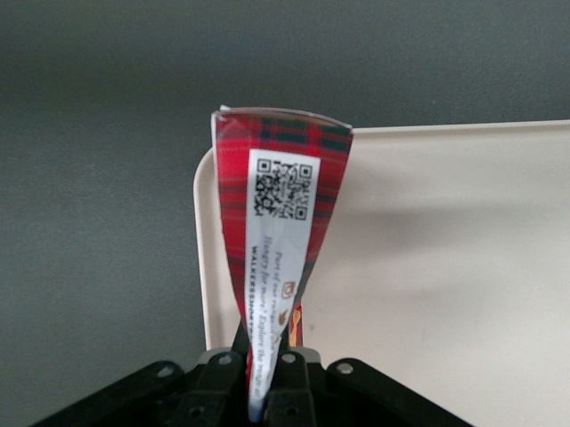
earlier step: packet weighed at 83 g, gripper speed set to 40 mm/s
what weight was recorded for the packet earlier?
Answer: it was 83 g
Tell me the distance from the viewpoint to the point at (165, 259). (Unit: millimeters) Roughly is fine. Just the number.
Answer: 218
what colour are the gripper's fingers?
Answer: they're black
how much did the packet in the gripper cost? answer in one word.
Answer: unknown
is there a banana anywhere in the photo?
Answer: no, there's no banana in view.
